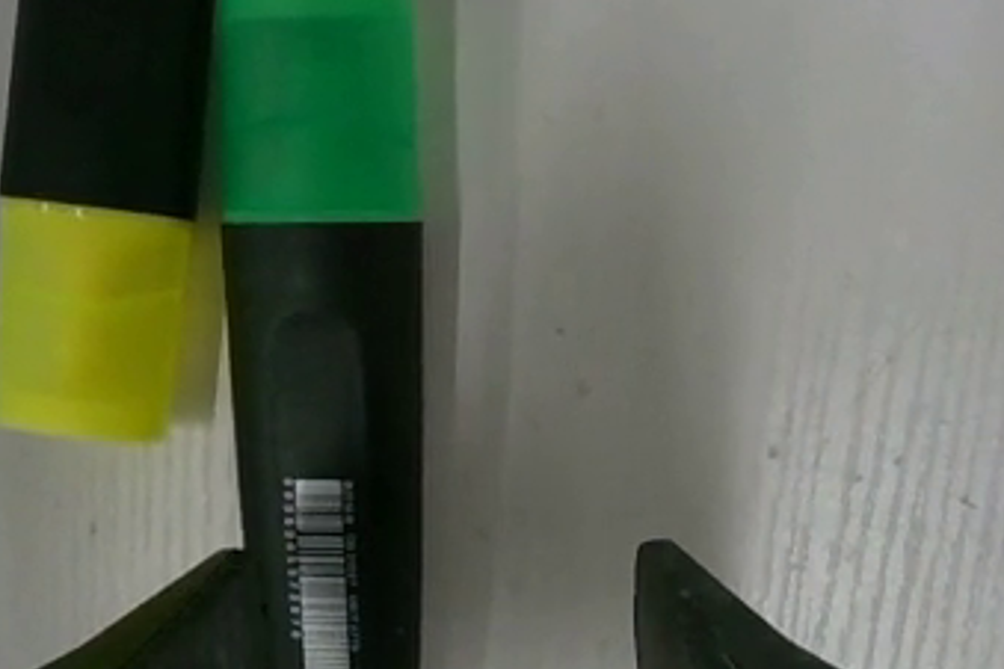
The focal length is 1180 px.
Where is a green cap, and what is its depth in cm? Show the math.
Position in the image: (315, 42)
Endpoints: (220, 100), (415, 96)
Size in the image = sqrt((415 - 220)^2 + (100 - 96)^2) = 195 px
True size: about 2.6 cm
Distance = focal length * true size / size in the image = 1180 * 2.6 / 195 = 15.7 cm
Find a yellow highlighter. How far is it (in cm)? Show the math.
Position in the image: (105, 143)
Endpoints: (16, 55), (204, 75)
Size in the image = sqrt((204 - 16)^2 + (75 - 55)^2) = 189 px
True size: about 2.5 cm
Distance = focal length * true size / size in the image = 1180 * 2.5 / 189 = 15.6 cm
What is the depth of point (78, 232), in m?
0.156
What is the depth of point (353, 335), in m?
0.156
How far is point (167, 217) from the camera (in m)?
0.158
